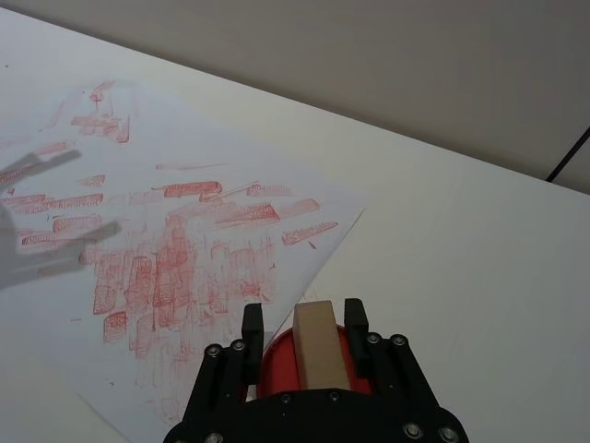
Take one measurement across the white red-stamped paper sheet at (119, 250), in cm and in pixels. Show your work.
Physical size: about 20.7 cm
Opposite edges: (36, 342), (230, 130)
Size in the image = sqrt((230 - 36)^2 + (342 - 130)^2) = 287 px
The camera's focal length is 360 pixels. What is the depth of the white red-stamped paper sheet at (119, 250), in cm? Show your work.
Depth = focal length * physical size / size in the image = 360 * 20.7 / 287 = 26.0 cm
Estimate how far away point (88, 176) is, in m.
0.278
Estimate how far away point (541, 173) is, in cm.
30.1
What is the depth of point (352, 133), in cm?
32.2
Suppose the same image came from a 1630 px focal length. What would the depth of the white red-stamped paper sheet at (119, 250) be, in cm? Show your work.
Depth = focal length * physical size / size in the image = 1630 * 20.7 / 287 = 117.6 cm
